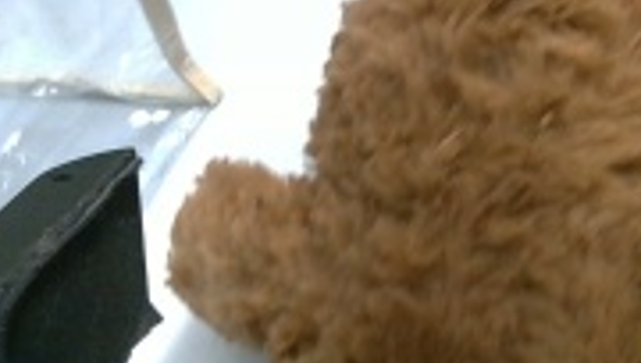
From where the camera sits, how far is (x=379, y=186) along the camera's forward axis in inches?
5.74

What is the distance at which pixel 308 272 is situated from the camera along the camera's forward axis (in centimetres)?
16.1

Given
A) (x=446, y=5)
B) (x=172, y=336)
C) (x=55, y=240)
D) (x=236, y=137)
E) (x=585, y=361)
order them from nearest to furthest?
(x=55, y=240) < (x=585, y=361) < (x=446, y=5) < (x=172, y=336) < (x=236, y=137)

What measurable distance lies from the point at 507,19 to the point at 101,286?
0.303 feet

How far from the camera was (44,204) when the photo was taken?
87mm

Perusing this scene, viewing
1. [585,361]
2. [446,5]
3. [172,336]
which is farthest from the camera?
[172,336]

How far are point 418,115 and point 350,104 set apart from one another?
0.064ft

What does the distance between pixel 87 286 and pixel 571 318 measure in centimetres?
8.0

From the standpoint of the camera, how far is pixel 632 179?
0.131 m

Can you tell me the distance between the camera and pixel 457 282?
0.441 ft

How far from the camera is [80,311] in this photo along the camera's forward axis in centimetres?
8.4

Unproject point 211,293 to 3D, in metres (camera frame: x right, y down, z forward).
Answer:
(-0.027, 0.028, 0.200)

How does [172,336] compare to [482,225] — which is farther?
[172,336]

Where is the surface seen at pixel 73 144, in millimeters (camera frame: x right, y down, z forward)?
(-119, -19, 379)

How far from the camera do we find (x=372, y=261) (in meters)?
0.143

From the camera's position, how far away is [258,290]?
0.176 metres

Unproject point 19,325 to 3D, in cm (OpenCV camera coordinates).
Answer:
(-2.7, 1.3, 7.1)

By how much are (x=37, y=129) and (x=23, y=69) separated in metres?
0.044

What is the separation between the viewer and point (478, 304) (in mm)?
132

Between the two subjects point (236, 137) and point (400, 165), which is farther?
point (236, 137)

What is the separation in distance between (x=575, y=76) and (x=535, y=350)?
1.93 inches
